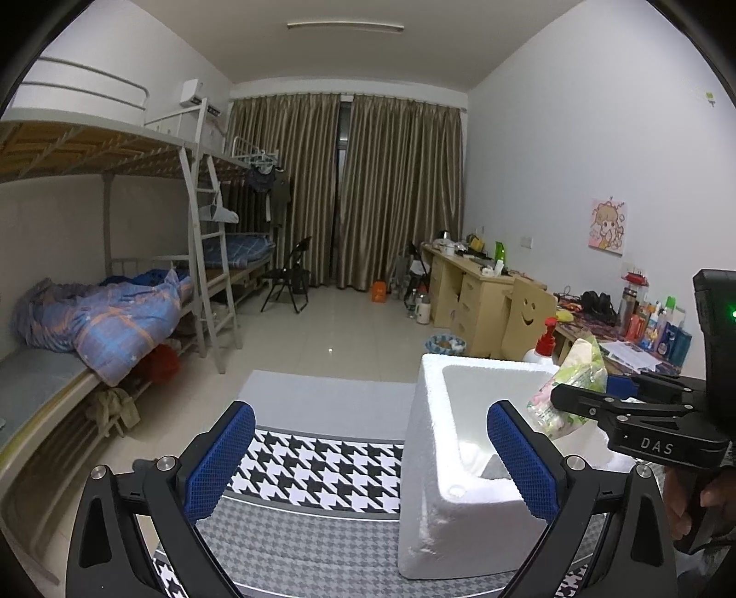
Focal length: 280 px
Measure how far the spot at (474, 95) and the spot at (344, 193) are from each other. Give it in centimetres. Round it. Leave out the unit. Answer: 236
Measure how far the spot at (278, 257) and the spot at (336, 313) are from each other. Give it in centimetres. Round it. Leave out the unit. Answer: 137
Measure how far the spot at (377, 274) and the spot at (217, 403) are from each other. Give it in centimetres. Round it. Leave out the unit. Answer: 283
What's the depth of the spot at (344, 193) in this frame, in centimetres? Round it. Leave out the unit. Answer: 342
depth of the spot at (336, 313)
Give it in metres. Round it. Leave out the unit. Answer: 2.95
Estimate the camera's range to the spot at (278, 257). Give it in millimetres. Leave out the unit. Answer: 3646
